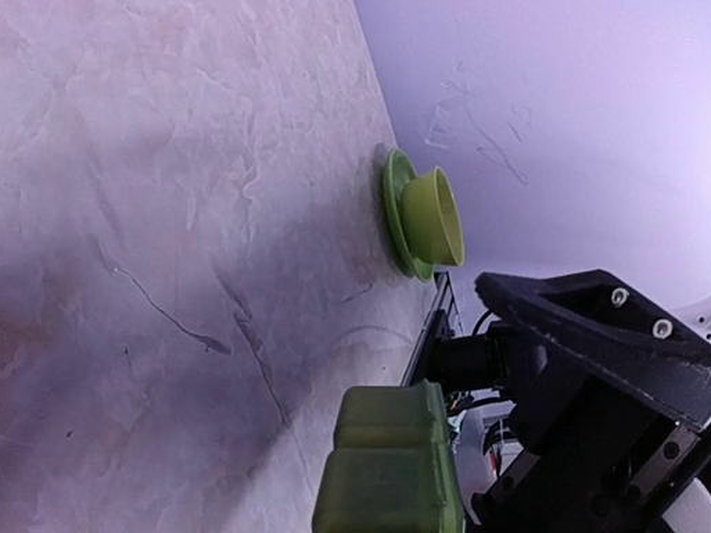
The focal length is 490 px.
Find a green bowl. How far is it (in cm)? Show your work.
Pixel: (427, 210)
Edge pixels: (419, 177), (441, 264)
Size in pixels = sqrt((441 - 419)^2 + (264 - 177)^2) = 90 px
Real size ≈ 9.4 cm
Depth = focal length * real size / size in pixels = 490 * 9.4 / 90 = 51.2 cm
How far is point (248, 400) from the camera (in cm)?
23.0
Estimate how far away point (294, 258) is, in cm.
29.6
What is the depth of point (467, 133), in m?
0.64
